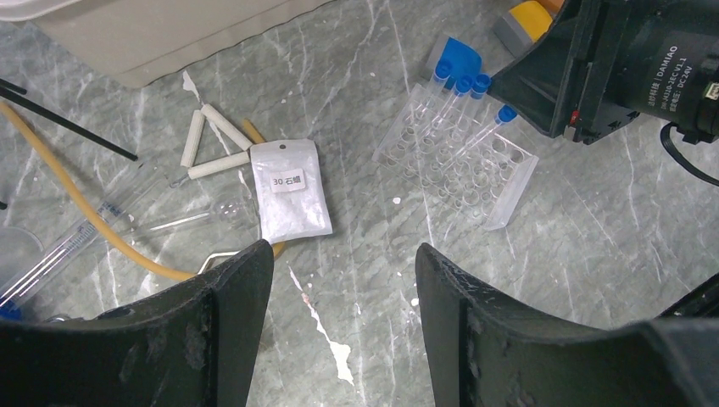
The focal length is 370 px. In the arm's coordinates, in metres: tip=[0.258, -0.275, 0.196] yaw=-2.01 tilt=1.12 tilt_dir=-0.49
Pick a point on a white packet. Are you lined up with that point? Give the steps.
White packet: at (290, 191)
Going straight down, the gripper lands at: (327, 270)
Gap right in the picture ~ -0.035 m
Gap up in the picture ~ 0.068 m
Picture right, in the arm's axes = (cos(yaw), sin(yaw)) = (cos(-2.01), sin(-2.01)) = (-0.425, -0.905)
Picture up, in the arm's axes = (-sin(yaw), cos(yaw)) = (0.905, -0.425)
Move = gap right * picture right + gap up * picture up = -0.035 * (-0.425, -0.905) + 0.068 * (0.905, -0.425) = (0.076, 0.003) m
Target = tip + move = (0.258, -0.275) + (0.076, 0.003) = (0.334, -0.272) m
Distance to move = sqrt(0.076**2 + 0.003**2) = 0.076 m
Lined up (within 0.02 m)? 0.076 >= 0.02, so no
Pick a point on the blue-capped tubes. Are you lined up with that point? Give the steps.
Blue-capped tubes: at (463, 85)
Going straight down, the gripper lands at: (327, 270)
Gap right in the picture ~ 0.100 m
Gap up in the picture ~ 0.143 m
Picture right, in the arm's axes = (cos(yaw), sin(yaw)) = (cos(-2.01), sin(-2.01)) = (-0.425, -0.905)
Picture up, in the arm's axes = (-sin(yaw), cos(yaw)) = (0.905, -0.425)
Move = gap right * picture right + gap up * picture up = 0.100 * (-0.425, -0.905) + 0.143 * (0.905, -0.425) = (0.087, -0.151) m
Target = tip + move = (0.258, -0.275) + (0.087, -0.151) = (0.345, -0.426) m
Distance to move = sqrt(0.087**2 + (-0.151)**2) = 0.174 m
Lined up (within 0.02 m)? 0.174 >= 0.02, so no
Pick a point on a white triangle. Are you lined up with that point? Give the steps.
White triangle: at (215, 143)
Going straight down, the gripper lands at: (327, 270)
Gap right in the picture ~ -0.108 m
Gap up in the picture ~ 0.114 m
Picture right, in the arm's axes = (cos(yaw), sin(yaw)) = (cos(-2.01), sin(-2.01)) = (-0.425, -0.905)
Picture up, in the arm's axes = (-sin(yaw), cos(yaw)) = (0.905, -0.425)
Move = gap right * picture right + gap up * picture up = -0.108 * (-0.425, -0.905) + 0.114 * (0.905, -0.425) = (0.149, 0.049) m
Target = tip + move = (0.258, -0.275) + (0.149, 0.049) = (0.407, -0.226) m
Distance to move = sqrt(0.149**2 + 0.049**2) = 0.157 m
Lined up (within 0.02 m)? 0.157 >= 0.02, so no
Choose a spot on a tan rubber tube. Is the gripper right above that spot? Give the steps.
Tan rubber tube: at (93, 217)
Going straight down, the gripper lands at: (327, 270)
Gap right in the picture ~ -0.188 m
Gap up in the picture ~ 0.036 m
Picture right, in the arm's axes = (cos(yaw), sin(yaw)) = (cos(-2.01), sin(-2.01)) = (-0.425, -0.905)
Picture up, in the arm's axes = (-sin(yaw), cos(yaw)) = (0.905, -0.425)
Move = gap right * picture right + gap up * picture up = -0.188 * (-0.425, -0.905) + 0.036 * (0.905, -0.425) = (0.112, 0.155) m
Target = tip + move = (0.258, -0.275) + (0.112, 0.155) = (0.370, -0.120) m
Distance to move = sqrt(0.112**2 + 0.155**2) = 0.191 m
Lined up (within 0.02 m)? 0.191 >= 0.02, so no
